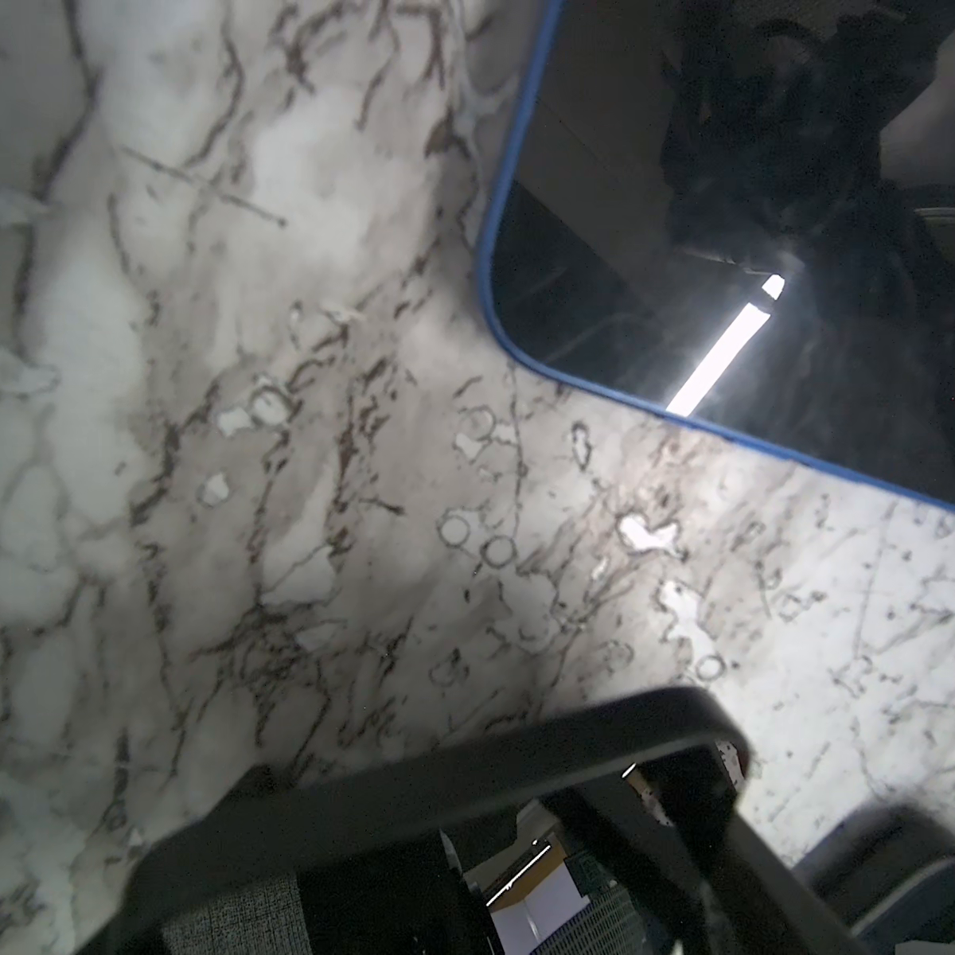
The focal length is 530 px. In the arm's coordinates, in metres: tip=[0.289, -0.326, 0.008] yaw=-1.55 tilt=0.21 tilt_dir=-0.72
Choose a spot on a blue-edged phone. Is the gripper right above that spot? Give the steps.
Blue-edged phone: at (839, 247)
Spot straight below the gripper: (461, 787)
Gap right in the picture ≈ 0.045 m
Gap up in the picture ≈ 0.083 m
Picture right, in the arm's axes = (cos(yaw), sin(yaw)) = (cos(-1.55), sin(-1.55)) = (0.021, -1.000)
Picture up, in the arm's axes = (-sin(yaw), cos(yaw)) = (1.000, 0.021)
Move = gap right * picture right + gap up * picture up = 0.045 * (0.021, -1.000) + 0.083 * (1.000, 0.021) = (0.084, -0.043) m
New position = tip + move = (0.289, -0.326) + (0.084, -0.043) = (0.373, -0.369) m
Length of the move = sqrt(0.084^2 + (-0.043)^2) = 0.094 m
Lined up (within 0.02 m)? 0.094 >= 0.02, so no
